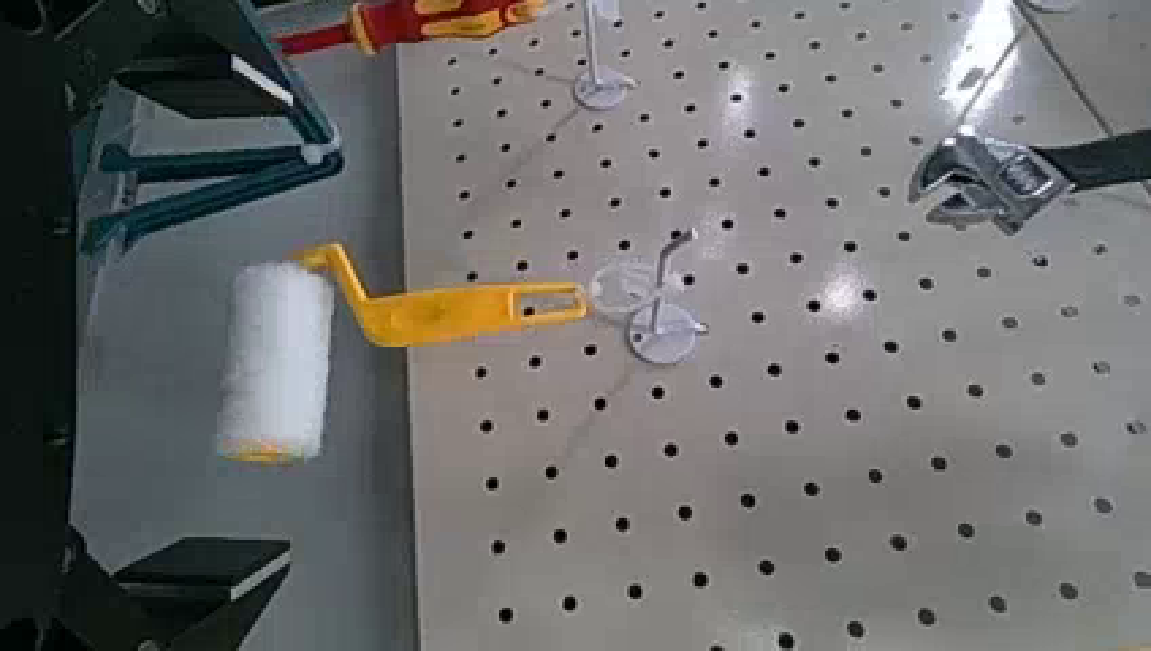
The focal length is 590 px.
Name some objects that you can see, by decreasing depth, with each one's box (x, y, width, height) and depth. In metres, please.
white pegboard hook: [573, 0, 65, 111], 0.370 m
white pegboard hook: [627, 228, 82, 138], 0.299 m
white pegboard: [402, 0, 749, 651], 0.271 m
yellow paint roller: [217, 244, 369, 220], 0.231 m

